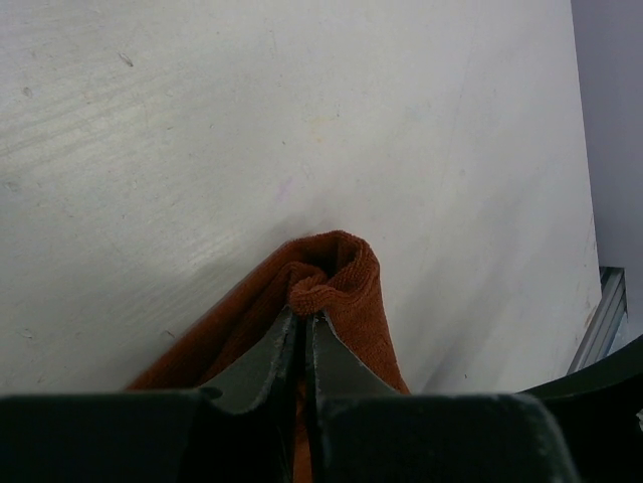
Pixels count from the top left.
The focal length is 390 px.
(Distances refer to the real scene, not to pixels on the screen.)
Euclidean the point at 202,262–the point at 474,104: 21.7 cm
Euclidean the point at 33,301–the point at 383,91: 17.7 cm
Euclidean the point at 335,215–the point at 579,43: 41.8 cm
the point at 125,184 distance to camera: 12.8 cm
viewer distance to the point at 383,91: 20.6 cm
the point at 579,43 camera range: 42.8 cm
